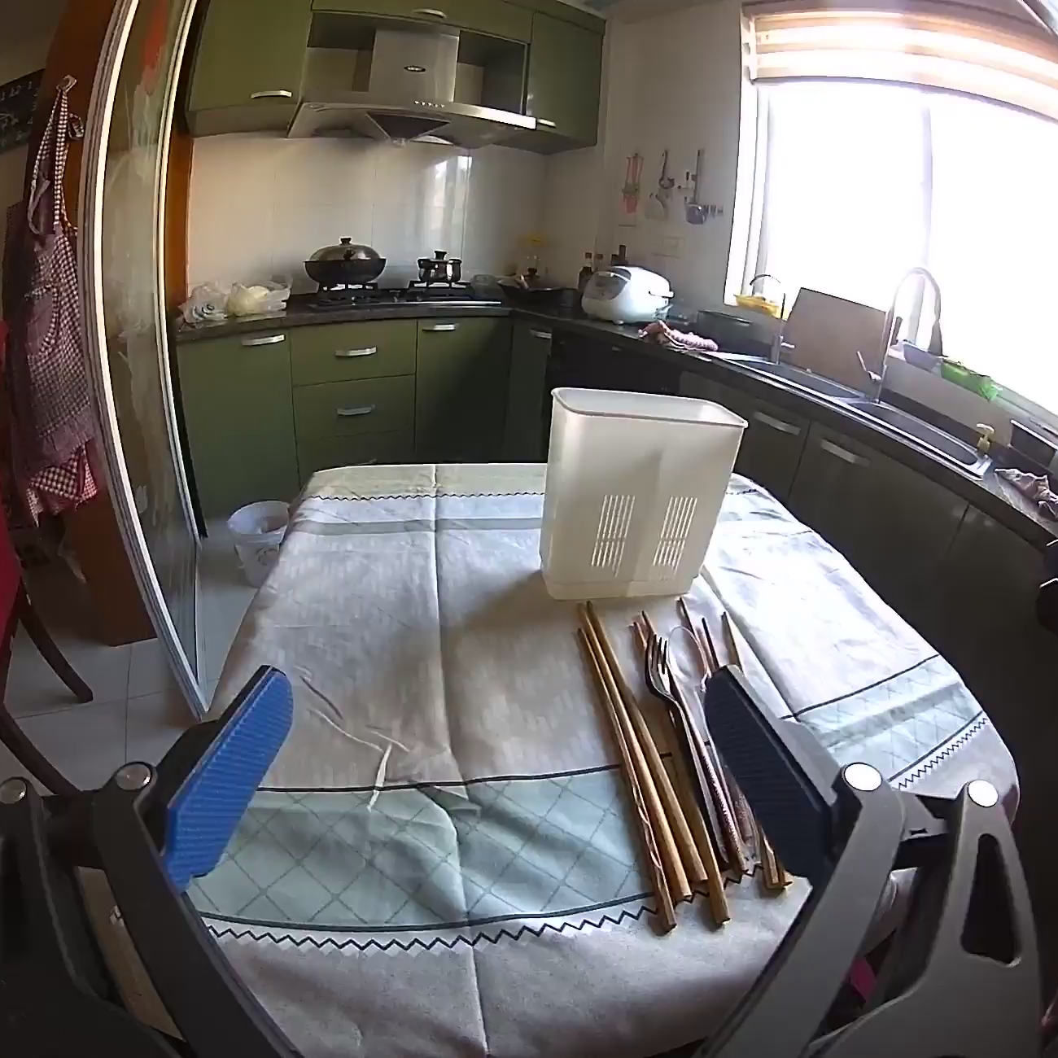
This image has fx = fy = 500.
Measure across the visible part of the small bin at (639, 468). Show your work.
Physical size ≈ 16.3 cm
Opposite edges: (634, 595), (650, 395)
Size in the image = sqrt((650 - 634)^2 + (595 - 395)^2) = 201 px
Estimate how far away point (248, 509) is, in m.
1.528
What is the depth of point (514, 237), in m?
2.223
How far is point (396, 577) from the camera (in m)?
0.415
